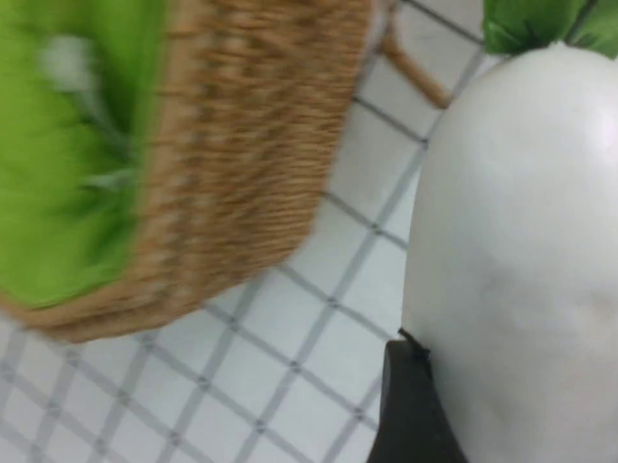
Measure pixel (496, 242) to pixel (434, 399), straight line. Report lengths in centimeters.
It's about 2.6 centimeters.
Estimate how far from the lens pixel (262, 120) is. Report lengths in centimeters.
The depth is 19.0 centimeters.
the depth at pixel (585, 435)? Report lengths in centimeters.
Around 9.7 centimeters.
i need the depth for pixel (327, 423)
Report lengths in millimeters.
Roughly 301 millimeters from the viewpoint.
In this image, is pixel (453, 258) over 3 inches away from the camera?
yes
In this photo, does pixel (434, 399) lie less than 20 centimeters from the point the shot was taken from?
yes
